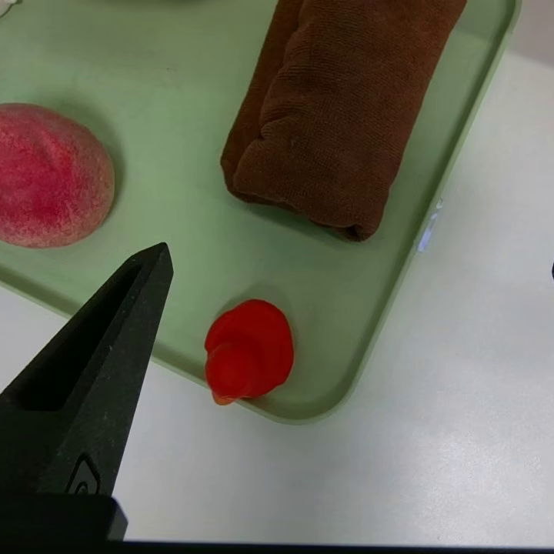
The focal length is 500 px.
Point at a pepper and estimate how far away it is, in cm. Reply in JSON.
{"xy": [249, 350], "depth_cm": 24.1}
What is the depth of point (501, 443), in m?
0.26
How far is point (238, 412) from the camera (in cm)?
27.4
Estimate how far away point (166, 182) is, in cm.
28.2
